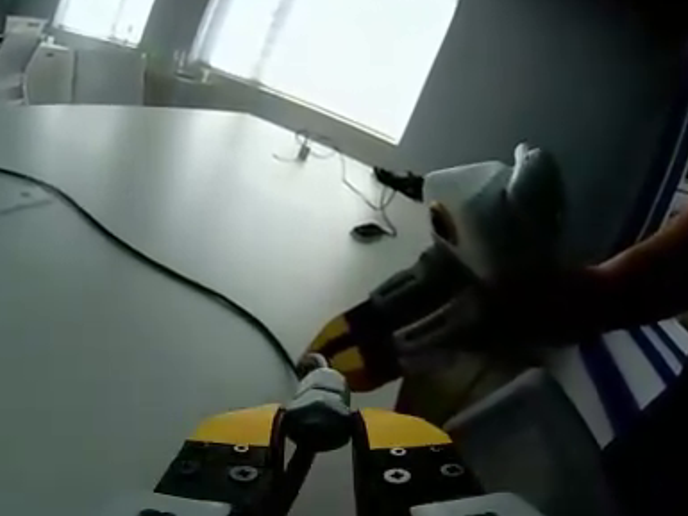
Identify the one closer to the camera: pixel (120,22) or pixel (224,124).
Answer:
Of pixel (224,124) and pixel (120,22), the one nearer the lens is pixel (224,124).
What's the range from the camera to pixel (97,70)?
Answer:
The camera is separated from pixel (97,70) by 1.37m.
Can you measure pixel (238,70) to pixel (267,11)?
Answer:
Measured point to point, pixel (238,70) and pixel (267,11) are 0.51m apart.
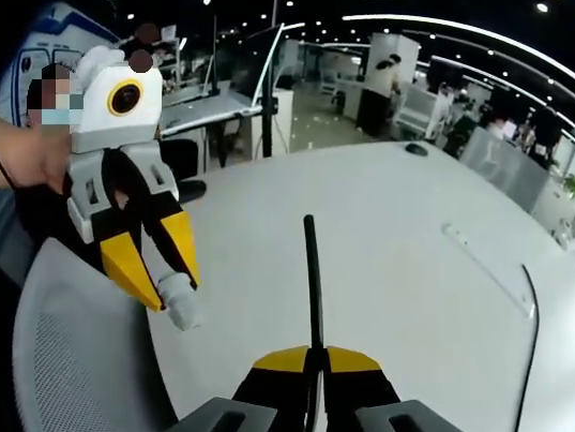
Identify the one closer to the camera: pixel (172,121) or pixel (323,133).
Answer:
Of pixel (323,133) and pixel (172,121), the one nearer the lens is pixel (172,121).
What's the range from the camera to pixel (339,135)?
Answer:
The camera is separated from pixel (339,135) by 3.04m.
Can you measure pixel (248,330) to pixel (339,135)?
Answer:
Measured point to point, pixel (248,330) and pixel (339,135) are 3.17m apart.
